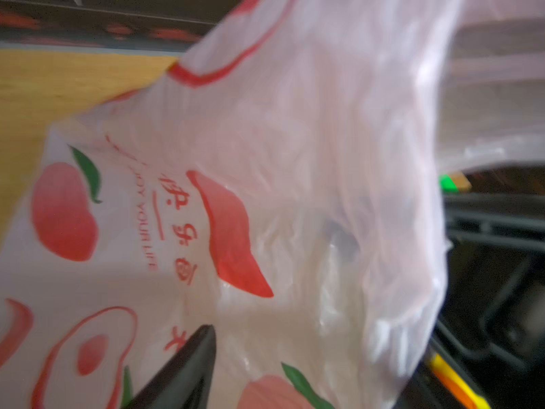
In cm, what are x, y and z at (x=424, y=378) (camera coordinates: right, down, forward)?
(4.3, 4.6, 6.0)

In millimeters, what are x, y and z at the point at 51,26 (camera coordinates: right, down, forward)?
(-317, -240, 367)

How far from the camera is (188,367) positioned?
72 millimetres

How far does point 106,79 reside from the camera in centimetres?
36.5

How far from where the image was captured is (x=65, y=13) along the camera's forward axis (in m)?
0.360

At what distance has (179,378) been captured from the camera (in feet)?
0.222

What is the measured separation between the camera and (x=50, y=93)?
1.086ft

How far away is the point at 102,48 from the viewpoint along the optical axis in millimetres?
400

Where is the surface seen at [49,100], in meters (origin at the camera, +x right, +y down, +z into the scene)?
(-0.286, -0.125, 0.325)

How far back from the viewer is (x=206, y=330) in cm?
8.3

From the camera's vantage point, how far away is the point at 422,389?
60mm

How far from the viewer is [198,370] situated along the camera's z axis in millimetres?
77
